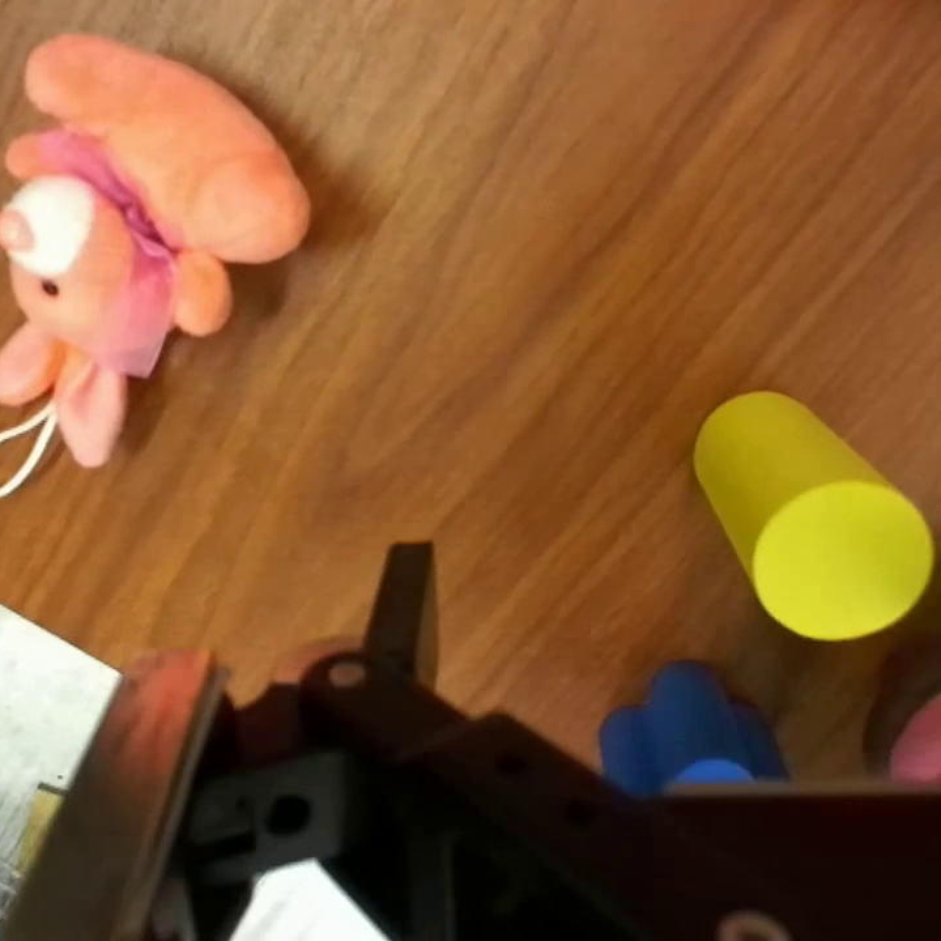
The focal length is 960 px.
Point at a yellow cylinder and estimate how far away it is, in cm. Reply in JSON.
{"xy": [826, 531], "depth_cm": 15.4}
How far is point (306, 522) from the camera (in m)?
0.23
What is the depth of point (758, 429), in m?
0.19
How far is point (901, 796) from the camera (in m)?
0.10
